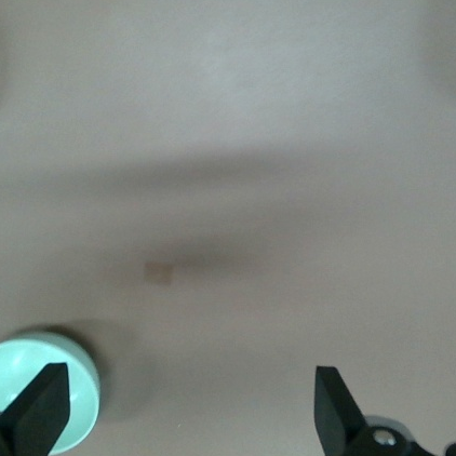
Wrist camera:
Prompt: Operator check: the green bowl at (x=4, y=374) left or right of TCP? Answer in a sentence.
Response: The answer is left.

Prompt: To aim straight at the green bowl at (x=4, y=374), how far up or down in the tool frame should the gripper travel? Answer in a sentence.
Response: It's 0.138 m down.

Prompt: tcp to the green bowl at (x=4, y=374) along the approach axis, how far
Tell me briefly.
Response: Something like 0.273 m.

